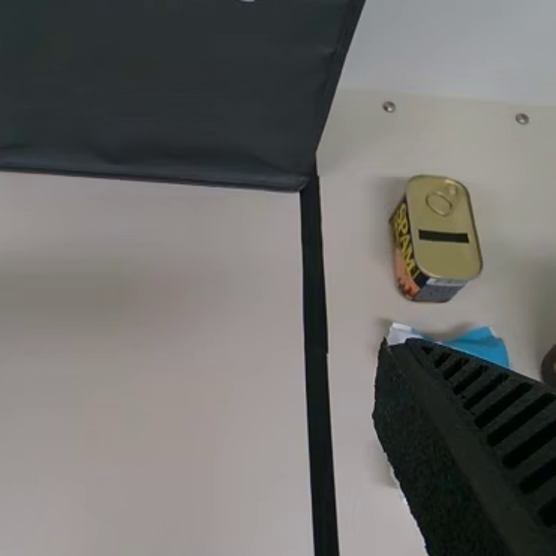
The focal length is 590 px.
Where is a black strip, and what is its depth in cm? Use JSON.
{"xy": [310, 204], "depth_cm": 53.4}
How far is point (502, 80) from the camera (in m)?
0.586
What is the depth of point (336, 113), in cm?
58.4
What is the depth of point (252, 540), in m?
0.410
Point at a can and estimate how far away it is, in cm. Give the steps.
Position in the image: (433, 224)
Endpoints: (429, 176), (442, 301)
Size in the image = sqrt((442 - 429)^2 + (301 - 176)^2) = 126 px
Real size: about 11.0 cm
Depth = focal length * real size / size in the image = 590 * 11.0 / 126 = 51.5 cm
